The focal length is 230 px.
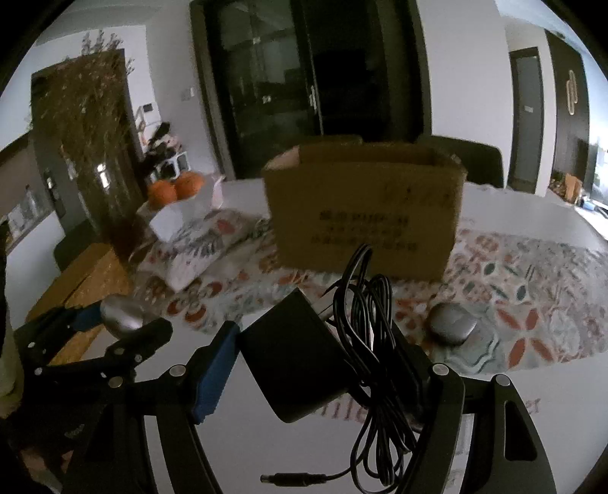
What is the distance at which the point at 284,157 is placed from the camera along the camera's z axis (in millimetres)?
308

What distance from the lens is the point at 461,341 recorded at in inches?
7.40

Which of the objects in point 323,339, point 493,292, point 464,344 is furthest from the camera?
point 493,292

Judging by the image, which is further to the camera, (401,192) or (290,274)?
(290,274)

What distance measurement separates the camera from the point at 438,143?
67.8cm

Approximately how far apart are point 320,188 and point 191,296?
0.806ft

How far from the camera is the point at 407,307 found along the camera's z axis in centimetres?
25.7

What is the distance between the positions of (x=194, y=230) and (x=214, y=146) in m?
1.579

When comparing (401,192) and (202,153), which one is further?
(202,153)

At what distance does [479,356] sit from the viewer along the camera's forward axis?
0.184m

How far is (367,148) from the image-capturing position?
0.323m

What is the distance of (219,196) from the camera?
582mm

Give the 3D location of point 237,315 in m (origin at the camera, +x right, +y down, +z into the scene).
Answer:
(-0.089, 0.069, 0.285)

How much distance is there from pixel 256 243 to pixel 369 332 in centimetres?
33.9

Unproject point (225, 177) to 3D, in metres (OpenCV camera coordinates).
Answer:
(-0.657, -0.683, 1.727)

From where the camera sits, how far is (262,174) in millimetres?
257

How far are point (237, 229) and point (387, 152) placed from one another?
0.287 m

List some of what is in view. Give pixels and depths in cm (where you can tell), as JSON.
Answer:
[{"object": "grey oval case", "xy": [452, 323], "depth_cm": 20.0}, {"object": "open cardboard box", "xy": [364, 212], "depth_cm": 24.6}, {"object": "black power adapter", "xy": [300, 353], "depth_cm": 9.8}, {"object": "patterned runner", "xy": [532, 300]}]
